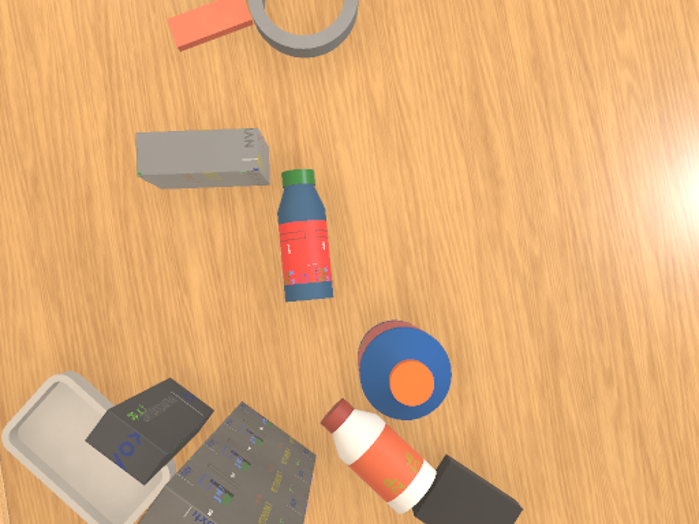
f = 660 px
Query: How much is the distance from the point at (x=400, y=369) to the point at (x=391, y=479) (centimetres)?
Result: 15.7 centimeters
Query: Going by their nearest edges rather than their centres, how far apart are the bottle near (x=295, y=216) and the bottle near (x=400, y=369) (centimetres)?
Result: 4.5 centimeters
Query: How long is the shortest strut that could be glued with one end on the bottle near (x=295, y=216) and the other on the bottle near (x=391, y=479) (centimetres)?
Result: 9.0 centimeters
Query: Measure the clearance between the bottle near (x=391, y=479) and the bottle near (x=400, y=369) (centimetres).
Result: 1.6 centimeters
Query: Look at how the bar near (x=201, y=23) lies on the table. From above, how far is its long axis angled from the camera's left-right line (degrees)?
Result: 21 degrees
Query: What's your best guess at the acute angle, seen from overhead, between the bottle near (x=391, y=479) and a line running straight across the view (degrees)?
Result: 43 degrees
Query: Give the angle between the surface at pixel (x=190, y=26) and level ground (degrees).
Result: 0 degrees
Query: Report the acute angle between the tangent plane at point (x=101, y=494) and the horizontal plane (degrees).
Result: 0 degrees
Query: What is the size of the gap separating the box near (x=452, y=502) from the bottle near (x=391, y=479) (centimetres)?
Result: 0.6 centimeters
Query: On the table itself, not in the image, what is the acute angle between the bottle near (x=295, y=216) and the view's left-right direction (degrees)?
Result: 85 degrees
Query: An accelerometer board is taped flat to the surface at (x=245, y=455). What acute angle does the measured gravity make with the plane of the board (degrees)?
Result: 0 degrees
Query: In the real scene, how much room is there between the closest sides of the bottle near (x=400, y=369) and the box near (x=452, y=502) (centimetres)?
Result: 6.5 centimeters
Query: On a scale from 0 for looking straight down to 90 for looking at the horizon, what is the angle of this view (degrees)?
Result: 2 degrees
